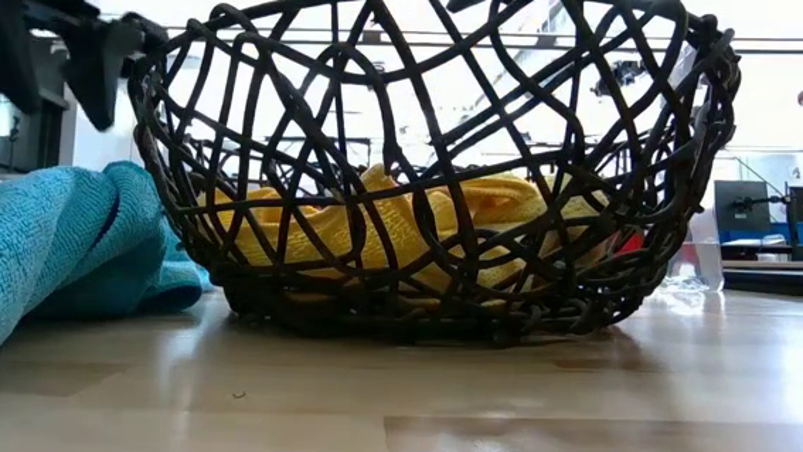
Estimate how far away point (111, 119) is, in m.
0.291
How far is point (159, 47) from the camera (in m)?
0.364
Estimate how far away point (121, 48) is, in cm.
31.3
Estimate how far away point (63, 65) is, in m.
0.318
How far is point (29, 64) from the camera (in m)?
0.251
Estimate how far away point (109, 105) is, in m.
0.293
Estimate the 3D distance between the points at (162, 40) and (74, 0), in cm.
6.2
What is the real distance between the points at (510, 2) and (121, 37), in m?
0.356
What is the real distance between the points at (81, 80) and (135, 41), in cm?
4.6
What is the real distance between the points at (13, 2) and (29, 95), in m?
0.052
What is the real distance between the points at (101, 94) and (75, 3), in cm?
6.4
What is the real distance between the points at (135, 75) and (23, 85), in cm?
13.2
